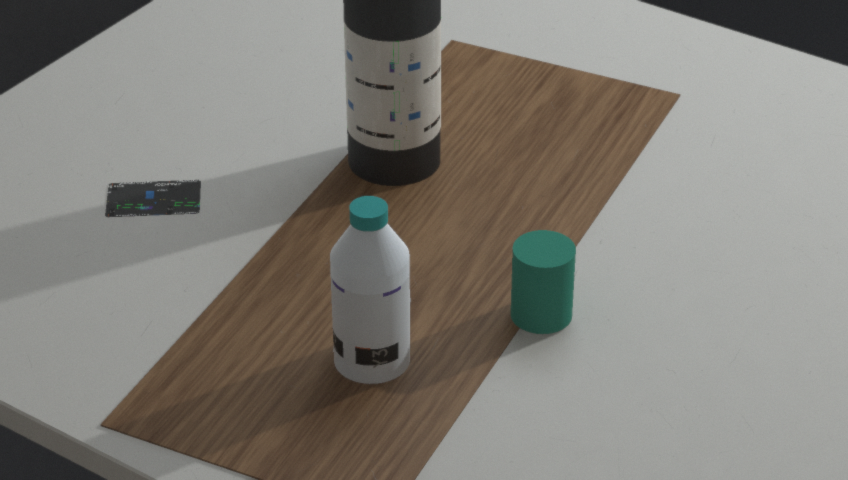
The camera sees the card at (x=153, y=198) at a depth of 1.8 m.
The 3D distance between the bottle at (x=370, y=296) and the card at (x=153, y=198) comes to 0.3 m.
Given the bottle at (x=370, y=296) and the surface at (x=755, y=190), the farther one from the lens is the surface at (x=755, y=190).
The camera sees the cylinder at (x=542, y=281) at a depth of 1.6 m.
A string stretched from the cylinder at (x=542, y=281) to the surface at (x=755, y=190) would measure 0.3 m.
